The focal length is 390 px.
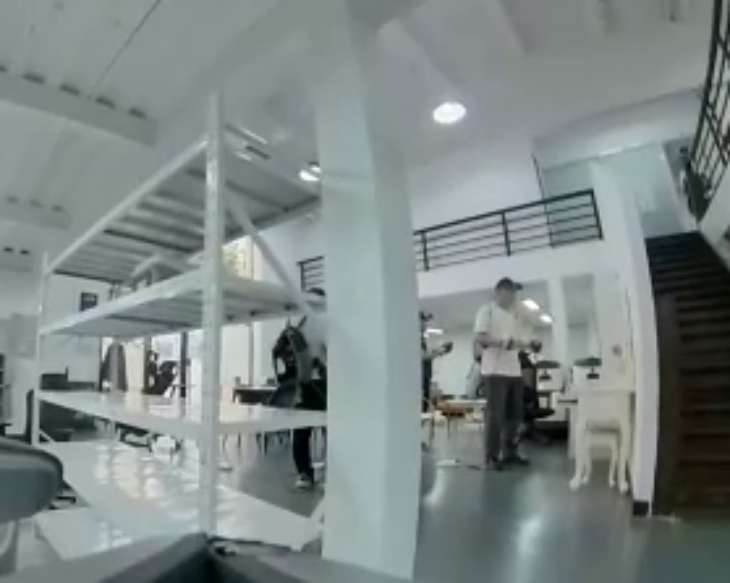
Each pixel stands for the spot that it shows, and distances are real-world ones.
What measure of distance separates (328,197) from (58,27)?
5.536 feet

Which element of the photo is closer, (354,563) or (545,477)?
(354,563)

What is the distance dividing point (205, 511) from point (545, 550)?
1847 millimetres

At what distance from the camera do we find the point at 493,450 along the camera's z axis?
3833mm

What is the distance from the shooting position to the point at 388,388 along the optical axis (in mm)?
1176

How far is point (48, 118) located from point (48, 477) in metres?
2.637

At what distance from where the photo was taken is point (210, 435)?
2.914 ft

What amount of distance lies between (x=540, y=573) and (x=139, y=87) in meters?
3.342

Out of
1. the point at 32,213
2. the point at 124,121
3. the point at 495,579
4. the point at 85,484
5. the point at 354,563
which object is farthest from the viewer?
the point at 32,213

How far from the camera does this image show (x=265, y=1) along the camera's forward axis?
1694 mm

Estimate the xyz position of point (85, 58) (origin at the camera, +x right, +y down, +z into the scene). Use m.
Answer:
(-1.426, -1.385, 1.669)

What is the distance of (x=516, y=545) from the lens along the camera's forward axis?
193.1 cm

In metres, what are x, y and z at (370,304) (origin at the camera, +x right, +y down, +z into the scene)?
(0.017, 0.039, 1.243)

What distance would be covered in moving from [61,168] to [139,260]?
151.9 centimetres

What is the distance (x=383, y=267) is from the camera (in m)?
1.248

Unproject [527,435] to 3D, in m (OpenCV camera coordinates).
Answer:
(2.234, 1.822, 5.286)

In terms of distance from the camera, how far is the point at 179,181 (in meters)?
1.283

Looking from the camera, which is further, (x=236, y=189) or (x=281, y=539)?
(x=236, y=189)

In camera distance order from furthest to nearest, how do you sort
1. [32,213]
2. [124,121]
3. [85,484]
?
[32,213]
[124,121]
[85,484]

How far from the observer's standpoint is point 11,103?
1.519m

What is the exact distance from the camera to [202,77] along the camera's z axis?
79.95 inches

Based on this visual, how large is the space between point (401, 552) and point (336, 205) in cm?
116.6
